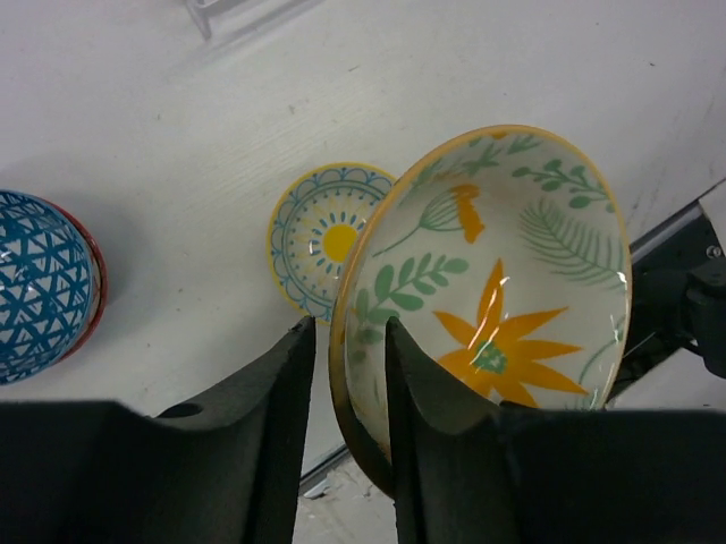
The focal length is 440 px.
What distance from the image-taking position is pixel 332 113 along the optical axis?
1.197ft

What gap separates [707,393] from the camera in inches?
19.18

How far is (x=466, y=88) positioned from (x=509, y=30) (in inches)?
2.71

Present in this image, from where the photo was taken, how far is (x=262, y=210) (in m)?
0.359

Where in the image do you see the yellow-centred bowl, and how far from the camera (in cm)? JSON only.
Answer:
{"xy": [306, 232], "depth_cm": 35.9}

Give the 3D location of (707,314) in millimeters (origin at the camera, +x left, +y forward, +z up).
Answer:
(-258, 334, -30)

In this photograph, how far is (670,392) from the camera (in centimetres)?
47.5

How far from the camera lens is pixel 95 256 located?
0.282m

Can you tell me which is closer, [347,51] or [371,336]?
[371,336]

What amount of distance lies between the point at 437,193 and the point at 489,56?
0.300m

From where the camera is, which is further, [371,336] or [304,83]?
[304,83]

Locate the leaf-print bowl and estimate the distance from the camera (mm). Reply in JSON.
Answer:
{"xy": [499, 295], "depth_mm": 186}

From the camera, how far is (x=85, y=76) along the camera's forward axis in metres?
0.320

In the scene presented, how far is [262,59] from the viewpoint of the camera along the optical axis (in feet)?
1.141

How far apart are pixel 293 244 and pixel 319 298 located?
1.94 inches

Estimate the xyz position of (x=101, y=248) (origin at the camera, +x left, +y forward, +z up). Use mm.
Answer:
(205, 334, 21)

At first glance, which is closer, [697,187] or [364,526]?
[364,526]

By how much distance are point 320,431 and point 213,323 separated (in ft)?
0.431

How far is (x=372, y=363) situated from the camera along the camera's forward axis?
0.151 metres
